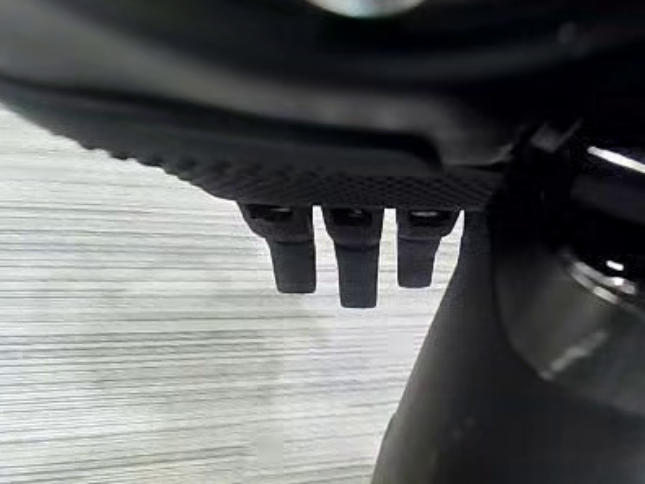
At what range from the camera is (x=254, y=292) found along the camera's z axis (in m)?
0.61

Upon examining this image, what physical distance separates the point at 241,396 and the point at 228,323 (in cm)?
8.6

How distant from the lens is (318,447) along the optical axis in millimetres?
542

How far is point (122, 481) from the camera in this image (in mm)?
523

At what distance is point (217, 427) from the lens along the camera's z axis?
54.7 centimetres

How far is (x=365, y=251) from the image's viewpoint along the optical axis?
0.20 metres

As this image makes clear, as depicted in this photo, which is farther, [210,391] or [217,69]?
[210,391]

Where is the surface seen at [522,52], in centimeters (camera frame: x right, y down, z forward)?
(1.9, -1.8, 4.8)

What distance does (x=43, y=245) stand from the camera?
613 millimetres

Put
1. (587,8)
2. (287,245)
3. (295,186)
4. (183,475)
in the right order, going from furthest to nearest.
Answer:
(183,475) → (287,245) → (295,186) → (587,8)

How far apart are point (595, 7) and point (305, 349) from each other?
0.56 meters

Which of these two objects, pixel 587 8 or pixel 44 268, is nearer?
pixel 587 8

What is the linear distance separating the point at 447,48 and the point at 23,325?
630 millimetres

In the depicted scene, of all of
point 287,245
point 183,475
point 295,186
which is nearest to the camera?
point 295,186

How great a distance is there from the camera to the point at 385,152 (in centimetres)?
6.1

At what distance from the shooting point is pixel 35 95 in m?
0.07

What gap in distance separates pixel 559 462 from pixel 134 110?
63 mm

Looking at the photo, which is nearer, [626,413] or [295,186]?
[626,413]

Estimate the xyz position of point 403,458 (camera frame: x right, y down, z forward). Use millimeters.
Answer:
(11, 30, 66)

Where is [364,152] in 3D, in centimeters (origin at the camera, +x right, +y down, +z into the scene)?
(0.5, -1.1, 6.2)

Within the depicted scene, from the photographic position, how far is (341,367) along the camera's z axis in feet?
1.89

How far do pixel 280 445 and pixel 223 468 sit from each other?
0.06m

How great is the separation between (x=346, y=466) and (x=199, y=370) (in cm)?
19.5
